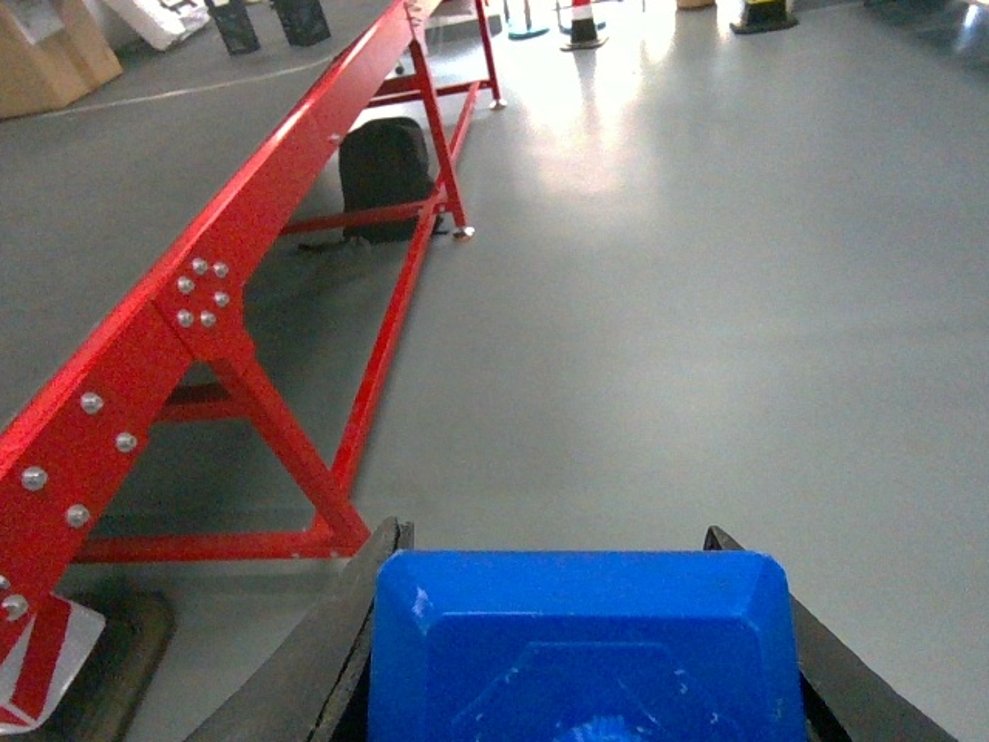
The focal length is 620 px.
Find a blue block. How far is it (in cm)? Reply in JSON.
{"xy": [547, 645], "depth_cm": 6.0}
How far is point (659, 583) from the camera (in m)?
0.064
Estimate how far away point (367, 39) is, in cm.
142.4
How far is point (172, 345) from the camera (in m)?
0.701
